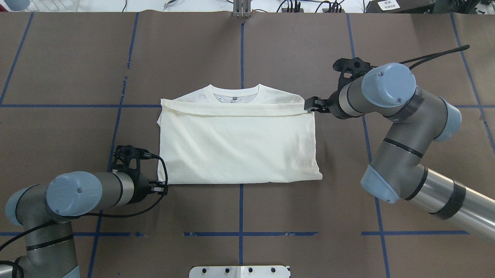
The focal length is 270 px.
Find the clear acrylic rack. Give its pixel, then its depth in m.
(39, 5), 1.160 m
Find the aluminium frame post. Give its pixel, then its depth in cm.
(241, 8), 99.0 cm
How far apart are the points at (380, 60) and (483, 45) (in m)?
0.394
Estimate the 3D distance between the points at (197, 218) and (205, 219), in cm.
2.6
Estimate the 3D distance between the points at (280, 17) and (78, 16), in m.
0.766
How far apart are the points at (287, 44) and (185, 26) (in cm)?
39.0
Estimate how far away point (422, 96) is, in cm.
48.4
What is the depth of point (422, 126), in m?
0.491
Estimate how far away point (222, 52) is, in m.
0.976
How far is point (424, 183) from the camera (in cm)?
49.1
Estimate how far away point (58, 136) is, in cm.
85.5
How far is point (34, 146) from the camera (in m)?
0.843
